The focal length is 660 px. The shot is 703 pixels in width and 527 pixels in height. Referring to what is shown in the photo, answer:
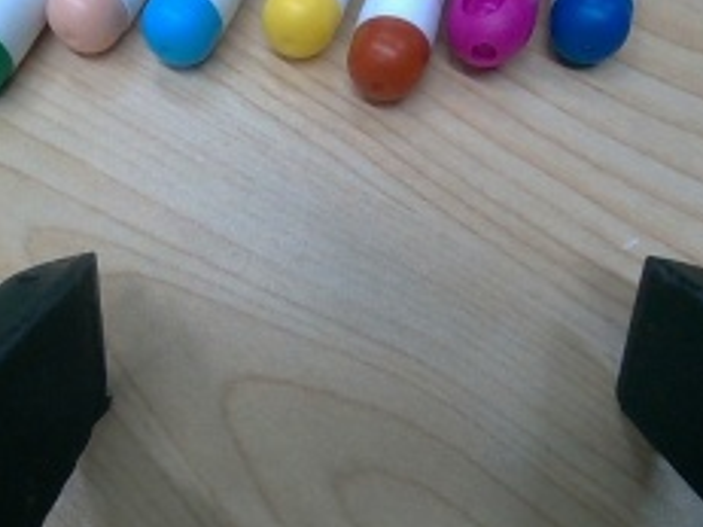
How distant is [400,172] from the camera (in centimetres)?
12.2

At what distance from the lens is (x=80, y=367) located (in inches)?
3.15

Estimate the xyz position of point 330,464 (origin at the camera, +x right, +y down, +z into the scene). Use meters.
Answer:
(-0.003, 0.030, 0.098)

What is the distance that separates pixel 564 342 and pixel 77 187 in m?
0.09

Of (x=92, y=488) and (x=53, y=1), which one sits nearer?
(x=92, y=488)

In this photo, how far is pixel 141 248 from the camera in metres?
0.11

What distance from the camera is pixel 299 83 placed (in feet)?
0.43

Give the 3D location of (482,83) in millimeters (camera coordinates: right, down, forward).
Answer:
(26, -36, 134)

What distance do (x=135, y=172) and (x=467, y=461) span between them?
0.08m

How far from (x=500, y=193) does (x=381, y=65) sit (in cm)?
3.1

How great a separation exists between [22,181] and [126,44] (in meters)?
0.04

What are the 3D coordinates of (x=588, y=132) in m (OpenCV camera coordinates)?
(0.045, -0.025, 0.130)

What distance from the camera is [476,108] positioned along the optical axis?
0.429 ft

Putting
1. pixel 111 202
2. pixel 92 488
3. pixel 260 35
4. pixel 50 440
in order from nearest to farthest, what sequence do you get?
1. pixel 50 440
2. pixel 92 488
3. pixel 111 202
4. pixel 260 35

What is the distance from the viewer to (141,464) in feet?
0.31

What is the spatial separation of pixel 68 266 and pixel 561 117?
0.313 feet

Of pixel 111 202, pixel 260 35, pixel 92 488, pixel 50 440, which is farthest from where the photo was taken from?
pixel 260 35

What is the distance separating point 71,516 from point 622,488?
8.0 centimetres

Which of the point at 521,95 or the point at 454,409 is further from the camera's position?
the point at 521,95

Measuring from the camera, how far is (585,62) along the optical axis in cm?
13.4

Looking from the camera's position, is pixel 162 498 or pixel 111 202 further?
pixel 111 202

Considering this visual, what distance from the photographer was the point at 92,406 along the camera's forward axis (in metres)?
0.09

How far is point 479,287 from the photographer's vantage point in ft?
0.37
